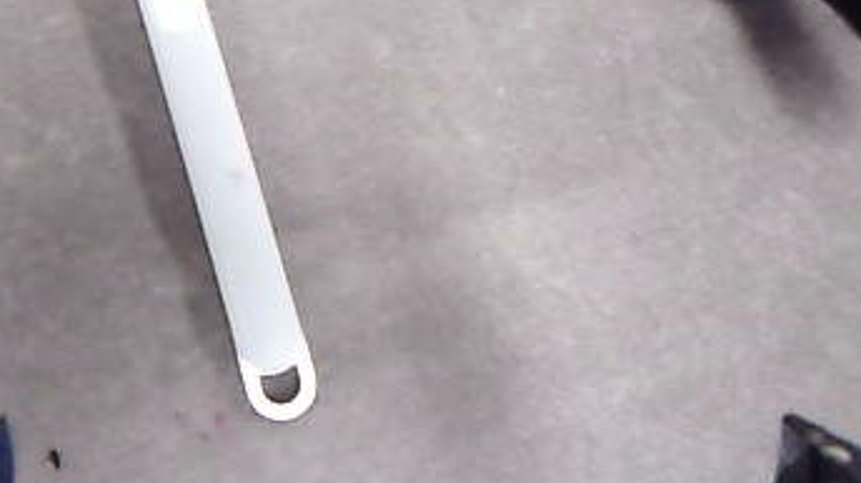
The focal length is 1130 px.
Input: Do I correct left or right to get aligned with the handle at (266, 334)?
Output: left
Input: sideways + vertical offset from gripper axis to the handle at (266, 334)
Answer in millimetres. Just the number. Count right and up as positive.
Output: [-34, -62]
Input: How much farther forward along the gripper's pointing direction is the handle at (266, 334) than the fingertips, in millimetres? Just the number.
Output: 162
